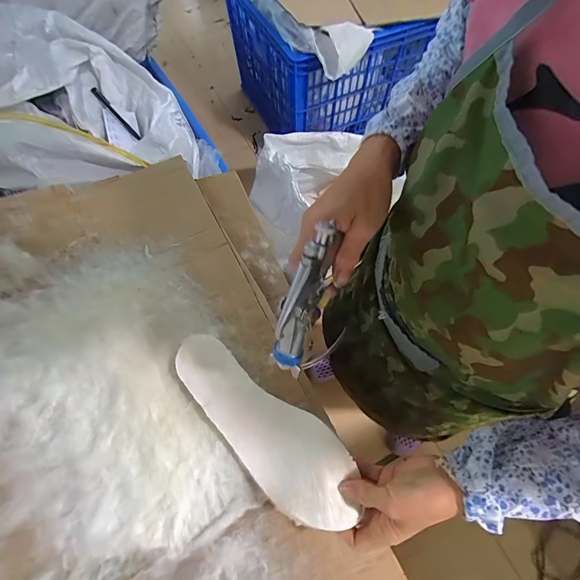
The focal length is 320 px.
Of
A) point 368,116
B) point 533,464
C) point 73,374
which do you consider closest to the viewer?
point 533,464

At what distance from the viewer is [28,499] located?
1.147 feet

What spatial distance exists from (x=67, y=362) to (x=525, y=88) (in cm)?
52.9

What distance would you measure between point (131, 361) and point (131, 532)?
188mm

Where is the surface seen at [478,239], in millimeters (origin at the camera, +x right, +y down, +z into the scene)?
(117, -31, 198)

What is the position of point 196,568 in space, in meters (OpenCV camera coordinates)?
(-0.108, 0.320, 0.364)

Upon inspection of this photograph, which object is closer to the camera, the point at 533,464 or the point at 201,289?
the point at 533,464

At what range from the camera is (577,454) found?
0.27m

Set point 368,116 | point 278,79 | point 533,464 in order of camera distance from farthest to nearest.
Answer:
point 368,116
point 278,79
point 533,464

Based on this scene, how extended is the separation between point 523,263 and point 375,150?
0.511ft

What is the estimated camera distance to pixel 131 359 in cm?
41.4

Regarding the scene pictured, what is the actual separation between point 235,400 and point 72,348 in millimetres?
235

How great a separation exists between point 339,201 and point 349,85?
120.6 cm

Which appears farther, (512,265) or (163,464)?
(163,464)

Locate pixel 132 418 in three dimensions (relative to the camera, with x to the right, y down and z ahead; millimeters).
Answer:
(-192, 156, 386)

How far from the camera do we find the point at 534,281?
0.18 m

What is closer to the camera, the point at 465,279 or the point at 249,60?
the point at 465,279

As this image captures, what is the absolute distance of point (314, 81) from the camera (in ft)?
3.76

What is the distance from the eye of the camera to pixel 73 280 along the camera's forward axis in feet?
1.52

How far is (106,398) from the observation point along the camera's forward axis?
39.6cm

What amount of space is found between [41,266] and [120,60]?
0.47 metres

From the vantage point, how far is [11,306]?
0.43 meters

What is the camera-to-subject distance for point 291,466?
0.35 metres
